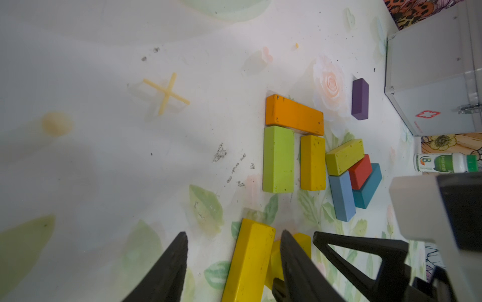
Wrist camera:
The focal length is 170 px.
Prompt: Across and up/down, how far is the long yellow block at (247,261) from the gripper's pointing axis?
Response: right: 10mm, then down: 52mm

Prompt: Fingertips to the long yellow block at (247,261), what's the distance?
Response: 57mm

